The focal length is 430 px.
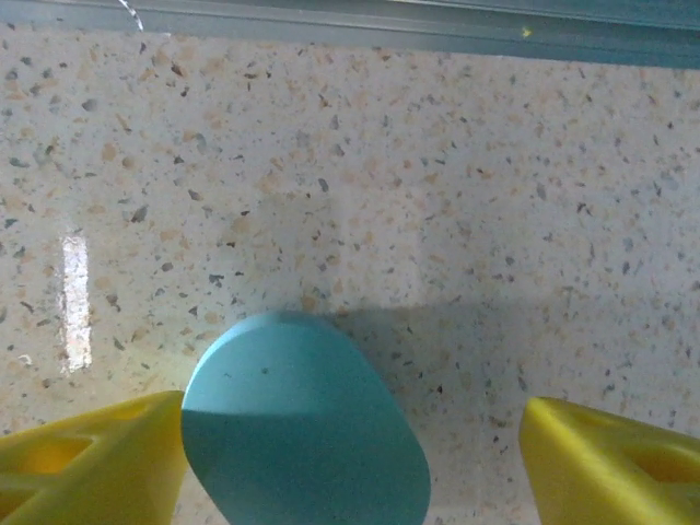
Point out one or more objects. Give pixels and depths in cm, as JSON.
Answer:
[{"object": "metal rail", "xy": [350, 26], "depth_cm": 10.7}, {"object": "teal charging case", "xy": [301, 420], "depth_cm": 8.3}]

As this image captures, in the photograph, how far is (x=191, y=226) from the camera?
0.335 feet

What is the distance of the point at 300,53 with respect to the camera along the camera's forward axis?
0.10 meters

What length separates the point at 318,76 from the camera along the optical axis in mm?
105

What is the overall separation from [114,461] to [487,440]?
9.3cm

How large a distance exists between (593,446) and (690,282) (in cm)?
8.7

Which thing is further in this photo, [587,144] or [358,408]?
[587,144]

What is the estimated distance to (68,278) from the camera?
0.322ft

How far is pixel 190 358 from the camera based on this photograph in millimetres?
104

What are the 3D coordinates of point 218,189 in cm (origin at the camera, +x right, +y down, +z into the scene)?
(-3.2, -1.7, 10.3)

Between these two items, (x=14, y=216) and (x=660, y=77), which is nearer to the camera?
(x=14, y=216)

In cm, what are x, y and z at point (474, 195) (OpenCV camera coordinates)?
(3.3, -1.8, 11.3)

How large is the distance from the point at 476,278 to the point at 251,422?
0.222 ft

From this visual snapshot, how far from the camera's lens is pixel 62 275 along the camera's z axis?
0.322 feet

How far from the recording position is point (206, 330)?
10.4 cm

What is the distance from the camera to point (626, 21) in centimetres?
11.9

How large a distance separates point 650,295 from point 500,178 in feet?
0.19

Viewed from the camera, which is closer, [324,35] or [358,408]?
[358,408]
